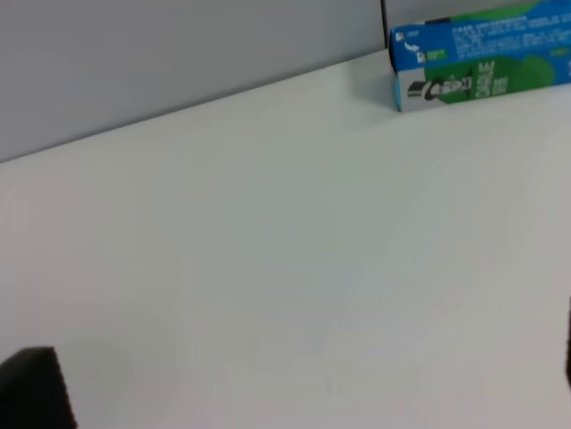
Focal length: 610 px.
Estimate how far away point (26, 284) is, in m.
0.51
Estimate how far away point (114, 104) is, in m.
0.53
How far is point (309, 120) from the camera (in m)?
0.53
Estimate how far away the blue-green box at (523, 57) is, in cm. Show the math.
Real size ≈ 6.6 cm
Edges: (515, 6), (529, 89)
Apparent size = √((529 − 515)² + (89 − 6)²) = 84 px
Distance = focal length × real size / apparent size = 610 × 6.6 / 84 = 47.9 cm
